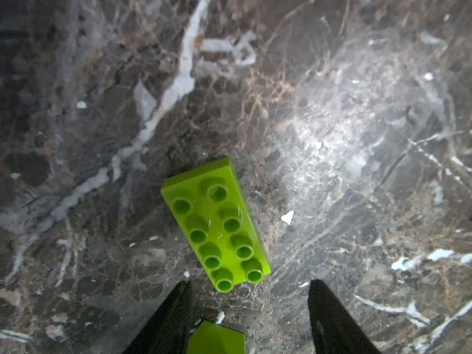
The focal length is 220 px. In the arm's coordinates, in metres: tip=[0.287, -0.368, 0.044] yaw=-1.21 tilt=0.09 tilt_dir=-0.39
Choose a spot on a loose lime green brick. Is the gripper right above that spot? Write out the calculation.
Loose lime green brick: at (215, 223)
Where the gripper would land: (245, 263)
Offset right in the picture: about -0.013 m
Offset up in the picture: about 0.021 m
Picture right, in the arm's axes = (cos(yaw), sin(yaw)) = (cos(-1.21), sin(-1.21)) = (0.353, -0.936)
Picture up, in the arm's axes = (-sin(yaw), cos(yaw)) = (0.936, 0.353)
Move = offset right * picture right + offset up * picture up = -0.013 * (0.353, -0.936) + 0.021 * (0.936, 0.353) = (0.015, 0.020) m
New position = tip + move = (0.287, -0.368) + (0.015, 0.020) = (0.302, -0.348) m
Length of the move = sqrt(0.015^2 + 0.020^2) = 0.025 m
Lined up (within 0.02 m)? 0.025 >= 0.02, so no
